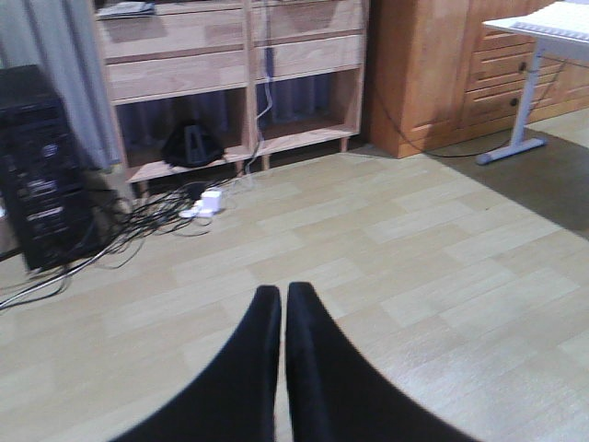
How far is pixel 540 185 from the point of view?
1.979 meters

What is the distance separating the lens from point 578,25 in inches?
64.71

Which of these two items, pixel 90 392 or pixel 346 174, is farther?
pixel 346 174

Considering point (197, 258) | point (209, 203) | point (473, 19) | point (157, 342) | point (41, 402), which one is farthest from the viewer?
point (473, 19)

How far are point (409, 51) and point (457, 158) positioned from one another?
0.592 meters

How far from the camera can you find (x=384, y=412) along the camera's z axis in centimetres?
6.3

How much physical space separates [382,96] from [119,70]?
1230 millimetres

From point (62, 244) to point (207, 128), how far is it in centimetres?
77.9

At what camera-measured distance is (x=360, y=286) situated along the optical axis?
1.448 m

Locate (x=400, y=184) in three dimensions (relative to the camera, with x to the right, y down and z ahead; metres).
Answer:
(0.523, -0.081, 2.025)

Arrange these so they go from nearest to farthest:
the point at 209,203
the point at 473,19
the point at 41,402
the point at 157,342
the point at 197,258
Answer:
the point at 41,402 → the point at 157,342 → the point at 197,258 → the point at 209,203 → the point at 473,19

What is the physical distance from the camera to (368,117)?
2389mm

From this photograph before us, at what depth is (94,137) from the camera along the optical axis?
212.9 centimetres

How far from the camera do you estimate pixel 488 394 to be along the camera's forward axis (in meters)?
1.101

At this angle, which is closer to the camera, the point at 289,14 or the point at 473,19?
the point at 289,14

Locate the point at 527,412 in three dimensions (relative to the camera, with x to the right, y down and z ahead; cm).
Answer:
(56.4, 48.5, 105.5)

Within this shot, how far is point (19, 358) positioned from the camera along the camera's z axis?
123.1cm

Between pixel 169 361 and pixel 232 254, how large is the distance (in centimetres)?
47.6

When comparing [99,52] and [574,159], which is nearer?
[99,52]

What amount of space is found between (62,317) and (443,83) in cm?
186.4

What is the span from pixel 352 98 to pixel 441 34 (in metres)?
0.481

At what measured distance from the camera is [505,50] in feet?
7.396

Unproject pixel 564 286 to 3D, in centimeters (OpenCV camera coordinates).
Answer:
(87.4, 26.1, 142.1)
